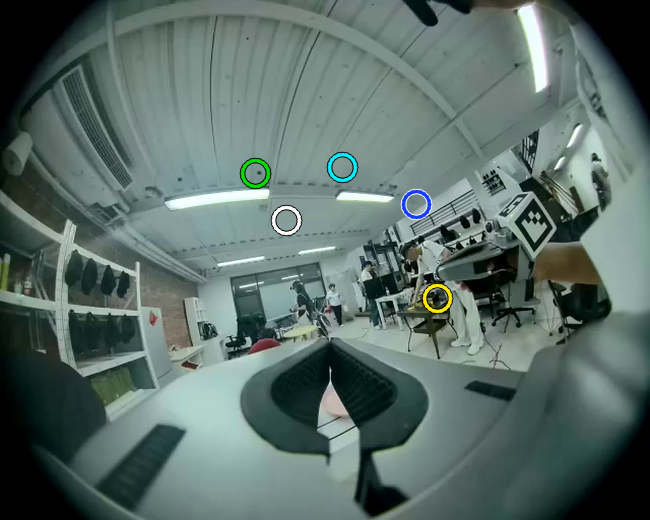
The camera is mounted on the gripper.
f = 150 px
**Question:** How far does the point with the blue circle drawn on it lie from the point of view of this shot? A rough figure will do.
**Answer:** 3.5 metres

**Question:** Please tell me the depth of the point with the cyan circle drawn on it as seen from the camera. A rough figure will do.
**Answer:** 2.1 metres

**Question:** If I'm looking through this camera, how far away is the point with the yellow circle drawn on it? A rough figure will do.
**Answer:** 1.9 metres

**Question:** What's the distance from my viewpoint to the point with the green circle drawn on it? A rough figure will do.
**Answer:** 1.8 metres

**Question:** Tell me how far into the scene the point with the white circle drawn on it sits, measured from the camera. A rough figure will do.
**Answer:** 3.2 metres

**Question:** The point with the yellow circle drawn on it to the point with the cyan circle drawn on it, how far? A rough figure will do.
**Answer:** 2.4 metres

